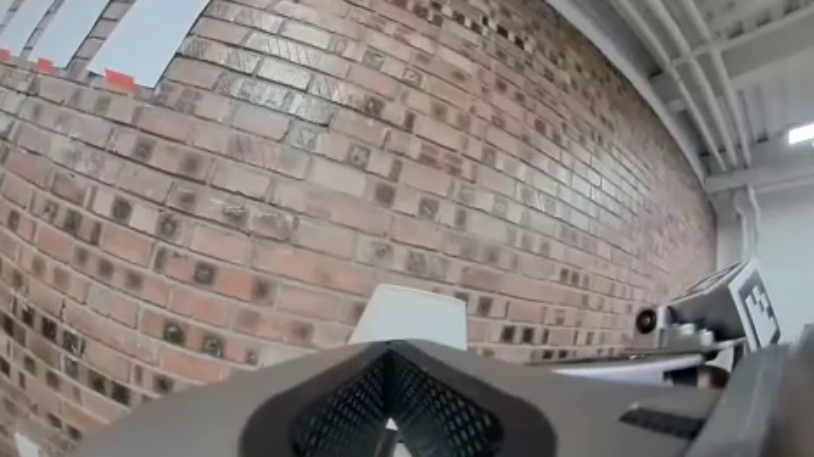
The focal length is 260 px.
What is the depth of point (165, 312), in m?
0.379
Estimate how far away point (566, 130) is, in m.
0.735
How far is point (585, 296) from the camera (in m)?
0.682
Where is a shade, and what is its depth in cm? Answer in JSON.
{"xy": [412, 316], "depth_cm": 33.6}
